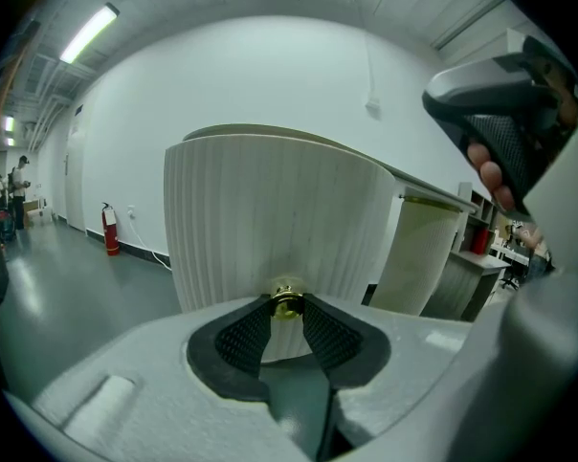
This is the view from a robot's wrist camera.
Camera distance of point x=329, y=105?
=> Approximately 67.7 cm.
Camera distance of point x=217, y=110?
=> Approximately 68.1 cm.
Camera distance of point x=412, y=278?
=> Approximately 51.4 cm.
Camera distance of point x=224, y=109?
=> Approximately 68.1 cm.
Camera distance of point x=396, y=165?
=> Approximately 76.6 cm.
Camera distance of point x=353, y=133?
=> Approximately 72.2 cm.
